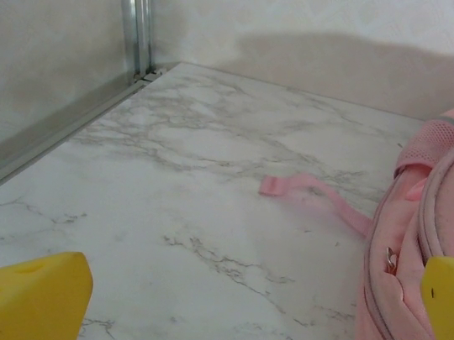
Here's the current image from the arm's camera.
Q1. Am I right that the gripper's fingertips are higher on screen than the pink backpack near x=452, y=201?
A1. Nope.

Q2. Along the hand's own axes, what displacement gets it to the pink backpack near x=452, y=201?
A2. Right: 11.6 cm, down: 3.9 cm, forward: 9.3 cm.

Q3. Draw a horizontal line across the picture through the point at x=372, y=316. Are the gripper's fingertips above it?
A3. Yep.

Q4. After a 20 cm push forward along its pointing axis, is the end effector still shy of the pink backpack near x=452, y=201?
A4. Nope.

